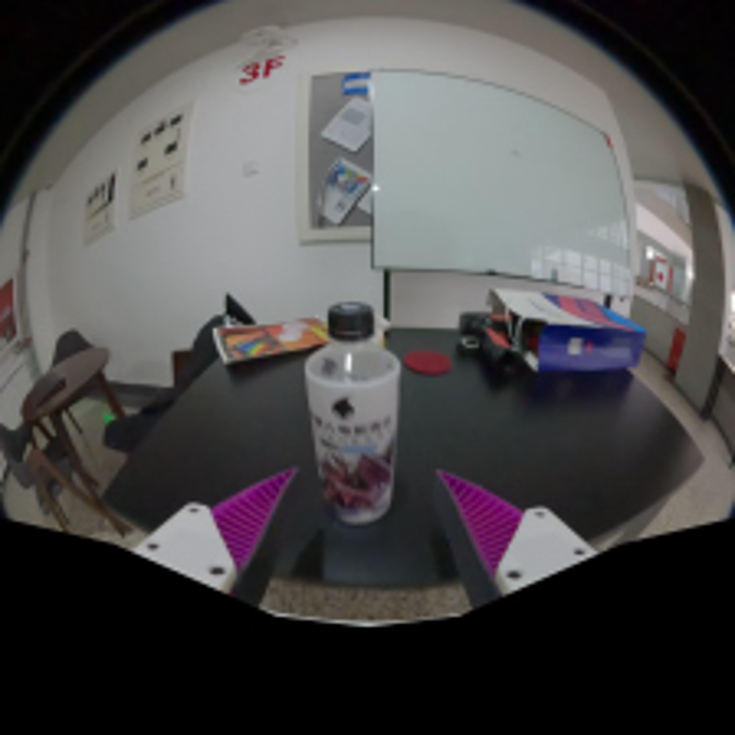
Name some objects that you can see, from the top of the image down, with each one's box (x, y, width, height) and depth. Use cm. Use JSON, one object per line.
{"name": "blue cardboard box", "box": [486, 289, 160, 82], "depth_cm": 48.0}
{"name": "plastic bottle", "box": [305, 302, 95, 223], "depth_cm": 17.2}
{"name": "red round coaster", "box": [404, 351, 49, 23], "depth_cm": 52.8}

